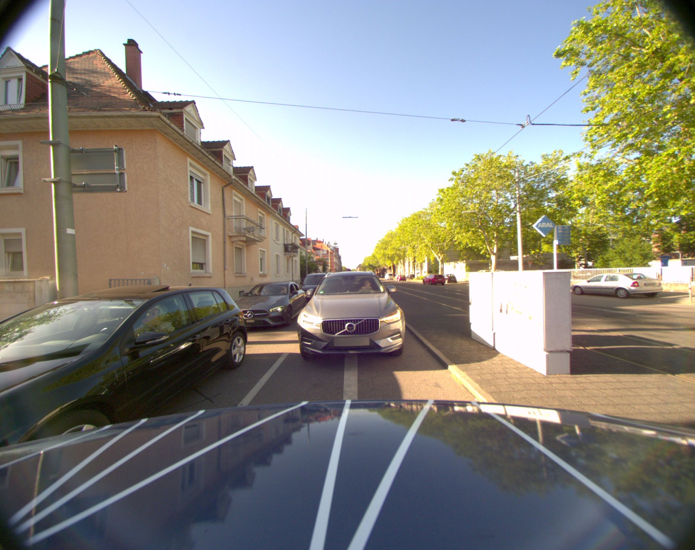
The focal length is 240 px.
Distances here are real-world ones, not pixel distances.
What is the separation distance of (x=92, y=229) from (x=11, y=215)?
3.10m

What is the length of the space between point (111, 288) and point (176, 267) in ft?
7.14

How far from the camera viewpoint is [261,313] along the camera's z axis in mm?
7082

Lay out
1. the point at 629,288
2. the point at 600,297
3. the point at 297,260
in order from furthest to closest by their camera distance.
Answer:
the point at 297,260, the point at 600,297, the point at 629,288

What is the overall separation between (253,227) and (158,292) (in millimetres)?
7703

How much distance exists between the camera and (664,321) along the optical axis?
7.05m

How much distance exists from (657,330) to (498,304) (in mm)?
5412

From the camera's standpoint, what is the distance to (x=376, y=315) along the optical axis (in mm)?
4042

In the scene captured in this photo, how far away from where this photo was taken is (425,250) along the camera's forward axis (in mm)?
50229

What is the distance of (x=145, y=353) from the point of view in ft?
7.77

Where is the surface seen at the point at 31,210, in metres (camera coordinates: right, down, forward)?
(-11.94, -2.54, 9.18)

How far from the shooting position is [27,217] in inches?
363

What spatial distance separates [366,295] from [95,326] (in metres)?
4.31

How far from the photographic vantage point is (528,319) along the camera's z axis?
345 cm

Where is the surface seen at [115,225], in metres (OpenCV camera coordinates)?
(-8.79, -1.95, 9.18)

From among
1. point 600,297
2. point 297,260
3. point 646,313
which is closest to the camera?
point 646,313

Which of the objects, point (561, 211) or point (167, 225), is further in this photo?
point (561, 211)

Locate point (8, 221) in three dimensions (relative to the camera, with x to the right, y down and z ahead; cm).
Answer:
(-1285, -212, 921)

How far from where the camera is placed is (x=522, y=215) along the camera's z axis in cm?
2679

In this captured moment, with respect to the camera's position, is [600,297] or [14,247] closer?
[14,247]

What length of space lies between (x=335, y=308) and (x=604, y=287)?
18.5 metres

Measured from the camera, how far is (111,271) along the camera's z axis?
30.3 ft

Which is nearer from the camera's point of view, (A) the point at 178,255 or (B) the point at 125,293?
(B) the point at 125,293
